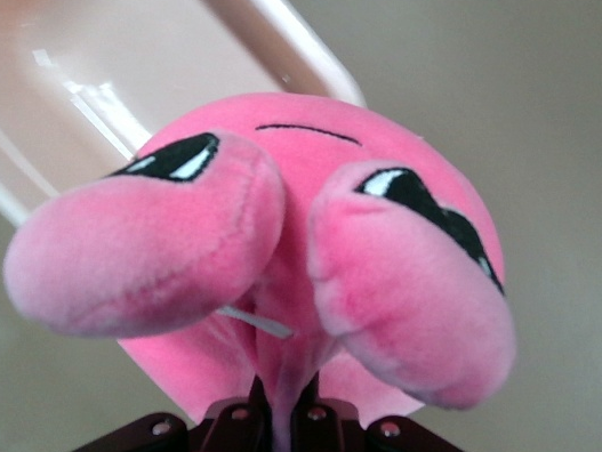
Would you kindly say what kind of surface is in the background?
A plain greyish surface
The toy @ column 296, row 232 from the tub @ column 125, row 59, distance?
14.4 inches
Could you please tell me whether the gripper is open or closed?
Closed, pinching some fabric
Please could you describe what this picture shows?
A dark gripper is holding a pink plush item with embroidered black-and-white details, with a pale, shiny container behind it on a plain greyish surface.
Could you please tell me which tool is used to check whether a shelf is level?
A spirit level
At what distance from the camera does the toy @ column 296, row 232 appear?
5.6 inches
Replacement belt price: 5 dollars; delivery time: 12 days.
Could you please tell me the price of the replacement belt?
The replacement belt costs 5 dollars.
